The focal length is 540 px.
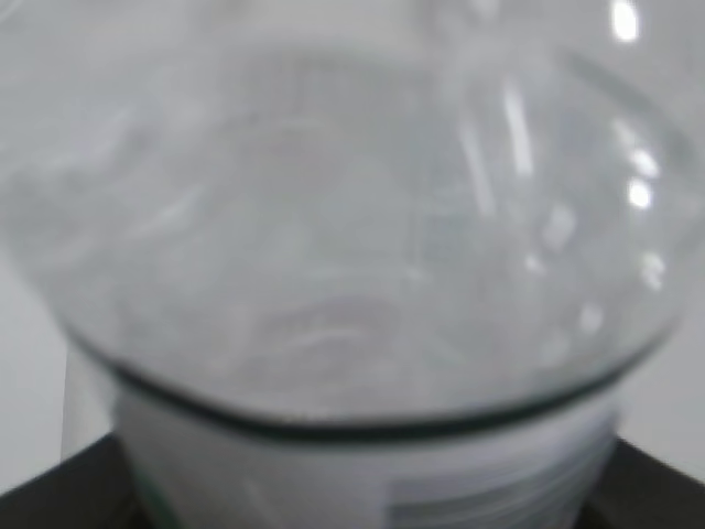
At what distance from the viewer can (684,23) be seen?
40.9cm

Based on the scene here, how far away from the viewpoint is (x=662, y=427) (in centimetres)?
32.0

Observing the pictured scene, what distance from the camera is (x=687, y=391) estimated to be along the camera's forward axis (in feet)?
1.081

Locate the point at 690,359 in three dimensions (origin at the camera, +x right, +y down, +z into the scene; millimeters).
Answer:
(205, 71, 334)

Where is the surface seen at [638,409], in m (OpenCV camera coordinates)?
(0.169, 0.098, 0.326)

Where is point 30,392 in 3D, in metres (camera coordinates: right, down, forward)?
(-0.234, 0.107, 0.393)

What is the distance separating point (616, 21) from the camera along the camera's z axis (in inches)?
16.55

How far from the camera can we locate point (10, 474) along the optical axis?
1.199ft

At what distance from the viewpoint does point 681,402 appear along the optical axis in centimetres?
32.6

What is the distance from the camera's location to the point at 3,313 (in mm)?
378

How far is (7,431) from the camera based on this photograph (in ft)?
1.213

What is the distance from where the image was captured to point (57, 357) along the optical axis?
0.427m
